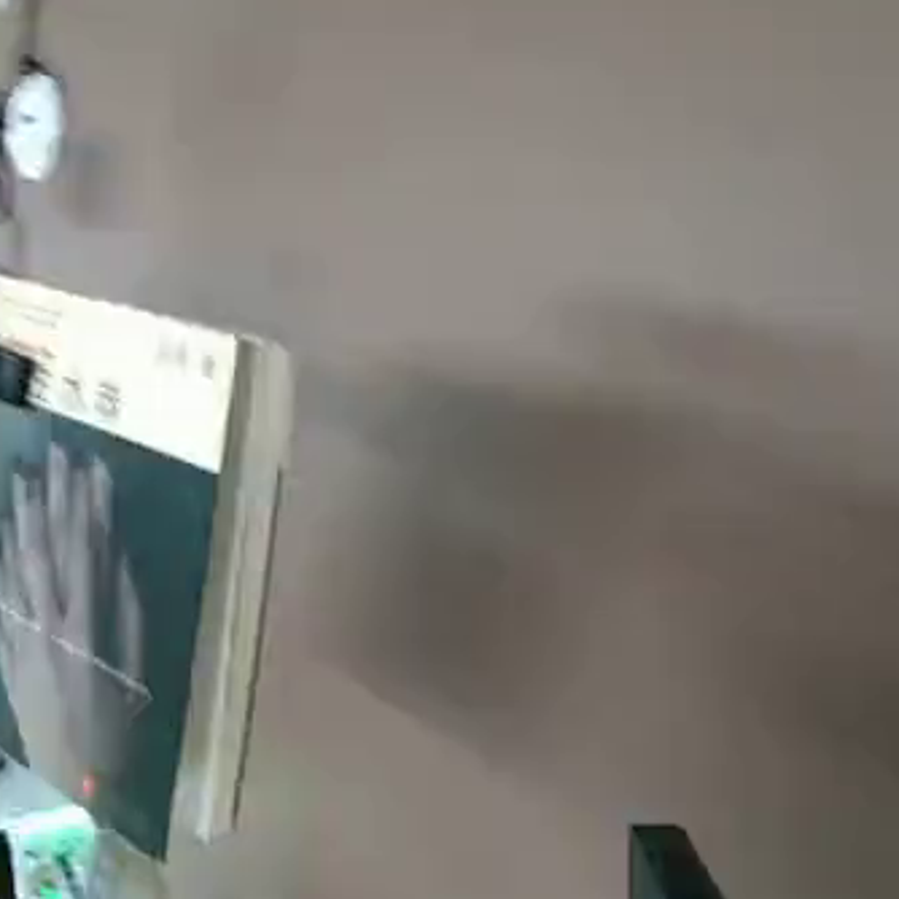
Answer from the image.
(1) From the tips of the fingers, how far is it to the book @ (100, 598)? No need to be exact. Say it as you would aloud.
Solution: twelve inches
